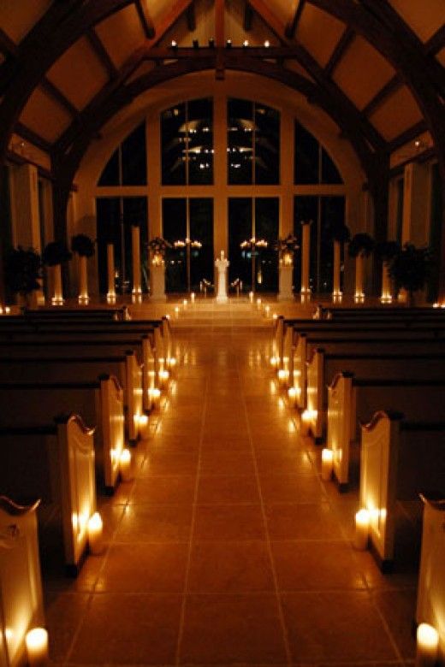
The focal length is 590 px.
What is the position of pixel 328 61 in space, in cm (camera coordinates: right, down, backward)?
(246, -633, -1365)

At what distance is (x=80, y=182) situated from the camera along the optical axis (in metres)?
17.7

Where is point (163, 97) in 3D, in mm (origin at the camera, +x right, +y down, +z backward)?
(-1728, -6875, -17031)

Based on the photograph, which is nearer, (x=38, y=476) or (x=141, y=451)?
(x=38, y=476)

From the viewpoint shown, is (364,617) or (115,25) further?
(115,25)

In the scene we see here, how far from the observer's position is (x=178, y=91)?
55.5ft

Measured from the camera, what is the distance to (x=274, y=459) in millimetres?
4527

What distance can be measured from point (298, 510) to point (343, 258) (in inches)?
590

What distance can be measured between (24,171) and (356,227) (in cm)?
975

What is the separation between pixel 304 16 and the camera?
41.9ft

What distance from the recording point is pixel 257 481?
13.4 feet

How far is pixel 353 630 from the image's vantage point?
8.02ft

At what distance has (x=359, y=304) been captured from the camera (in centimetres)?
1328

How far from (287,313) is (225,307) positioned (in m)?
1.43

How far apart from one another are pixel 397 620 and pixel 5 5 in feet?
33.1

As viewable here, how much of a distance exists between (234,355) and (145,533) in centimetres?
608

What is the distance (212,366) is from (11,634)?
6363 mm

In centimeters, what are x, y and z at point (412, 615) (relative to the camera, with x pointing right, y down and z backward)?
(83, 122, -254)

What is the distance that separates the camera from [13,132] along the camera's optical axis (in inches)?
465

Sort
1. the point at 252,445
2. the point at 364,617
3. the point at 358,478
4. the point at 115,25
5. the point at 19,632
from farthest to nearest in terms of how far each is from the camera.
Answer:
1. the point at 115,25
2. the point at 252,445
3. the point at 358,478
4. the point at 364,617
5. the point at 19,632

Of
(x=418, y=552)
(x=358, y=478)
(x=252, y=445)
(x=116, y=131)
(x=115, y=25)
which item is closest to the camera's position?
(x=418, y=552)

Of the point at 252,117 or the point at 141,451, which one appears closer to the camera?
the point at 141,451

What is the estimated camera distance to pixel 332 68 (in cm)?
1380
